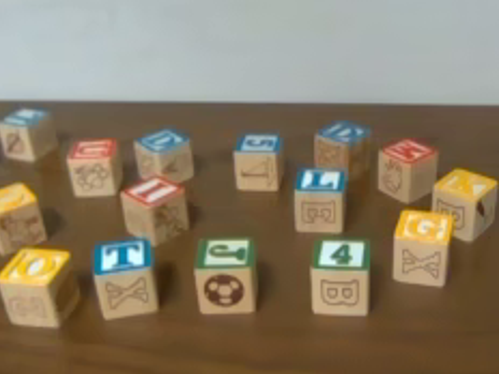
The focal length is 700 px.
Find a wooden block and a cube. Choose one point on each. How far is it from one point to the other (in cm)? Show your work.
Wooden block: pixel (125, 276), depth ≈ 36.6 cm
Cube: pixel (465, 192), depth ≈ 42.2 cm
Difference across the image ≈ 19.6 cm
Depth difference = 42.2 − 36.6 = 5.6 cm
Distance = √(difference across the image² + depth difference²) = √(19.6² + 5.6²) = 20.4 cm
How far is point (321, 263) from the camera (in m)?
0.367
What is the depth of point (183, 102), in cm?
63.4
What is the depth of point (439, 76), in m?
0.603
